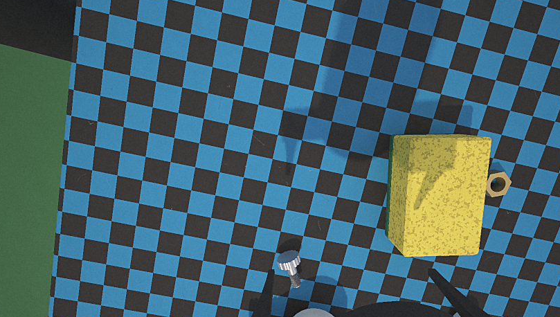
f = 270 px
Need depth of the sponge seen at (436, 193) from the camera. Give it in cm.

19

Need depth of the nut seen at (499, 183) from the camera. Give it in cm.

22

Need depth of point (129, 194) from the camera. Give it in cm.

22

Need depth of the bolt seen at (290, 264) from the camera. Give it in cm.

21

Need depth of point (418, 246) from the camera. Give it in cm.

19

Need depth of point (558, 88) from the camera. Give it in cm.

21

How far from the nut seen at (499, 183) is the sponge seen at (436, 193) in cm?

8

Depth of point (525, 239) from the viewer in cm?

23

